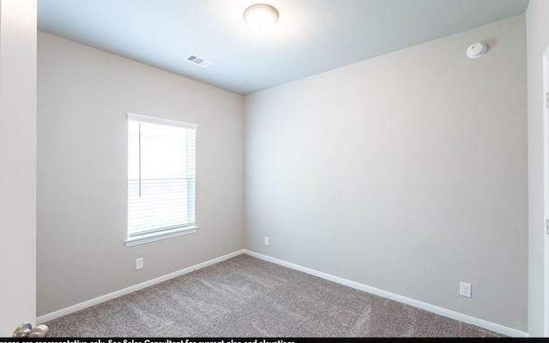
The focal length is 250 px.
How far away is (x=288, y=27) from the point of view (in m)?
2.23

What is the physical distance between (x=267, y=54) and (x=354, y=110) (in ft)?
3.93

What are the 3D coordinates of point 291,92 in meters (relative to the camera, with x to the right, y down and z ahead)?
(0.24, -1.13, 3.56)

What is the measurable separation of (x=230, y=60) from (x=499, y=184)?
2.92 meters

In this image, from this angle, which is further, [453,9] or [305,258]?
[305,258]

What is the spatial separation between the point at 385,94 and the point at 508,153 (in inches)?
47.6

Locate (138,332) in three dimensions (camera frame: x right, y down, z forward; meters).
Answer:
(-1.17, 1.39, 2.12)

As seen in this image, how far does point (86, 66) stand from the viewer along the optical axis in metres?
2.53

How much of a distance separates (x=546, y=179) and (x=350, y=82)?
198 centimetres

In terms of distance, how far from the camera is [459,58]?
2.31 meters

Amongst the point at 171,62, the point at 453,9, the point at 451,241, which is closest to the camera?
the point at 453,9

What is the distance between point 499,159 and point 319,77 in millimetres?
2081

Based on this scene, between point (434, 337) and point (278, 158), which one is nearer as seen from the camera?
point (434, 337)

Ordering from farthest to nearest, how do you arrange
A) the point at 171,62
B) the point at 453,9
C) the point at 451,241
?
the point at 171,62
the point at 451,241
the point at 453,9

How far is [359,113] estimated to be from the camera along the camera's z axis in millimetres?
2931

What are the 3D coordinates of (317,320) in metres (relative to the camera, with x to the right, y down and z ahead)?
(0.40, 1.40, 2.32)

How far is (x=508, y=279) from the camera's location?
211cm

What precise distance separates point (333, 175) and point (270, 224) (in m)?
1.29

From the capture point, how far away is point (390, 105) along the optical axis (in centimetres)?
271

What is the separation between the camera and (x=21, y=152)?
0.70 metres

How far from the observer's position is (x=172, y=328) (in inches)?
85.9

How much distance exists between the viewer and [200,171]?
3.59m

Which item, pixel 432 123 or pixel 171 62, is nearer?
pixel 432 123
